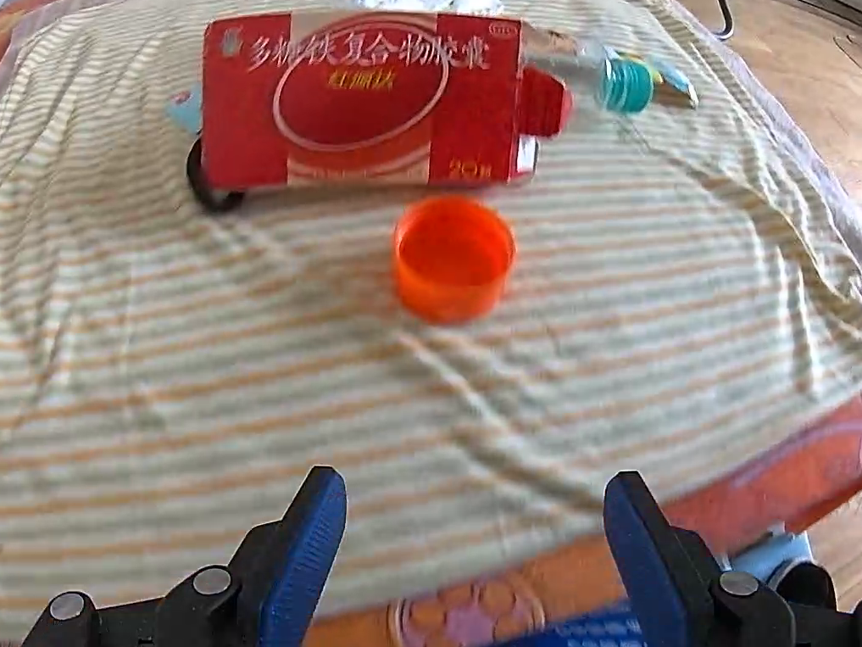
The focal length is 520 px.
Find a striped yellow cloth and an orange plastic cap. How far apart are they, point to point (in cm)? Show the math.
Striped yellow cloth: pixel (300, 354), depth ≈ 18.9 cm
Orange plastic cap: pixel (454, 270), depth ≈ 20.5 cm
Gap in the image plane ≈ 6.6 cm
Depth gap = 20.5 - 18.9 = 1.6 cm
Distance = √(gap in the image plane² + depth gap²) = √(6.6² + 1.6²) = 6.8 cm
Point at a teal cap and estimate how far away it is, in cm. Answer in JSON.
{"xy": [618, 79], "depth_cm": 25.7}
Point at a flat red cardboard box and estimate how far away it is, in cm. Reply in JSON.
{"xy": [368, 104], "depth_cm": 19.5}
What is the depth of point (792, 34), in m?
1.261
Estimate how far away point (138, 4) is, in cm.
28.6
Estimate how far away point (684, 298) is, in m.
0.235
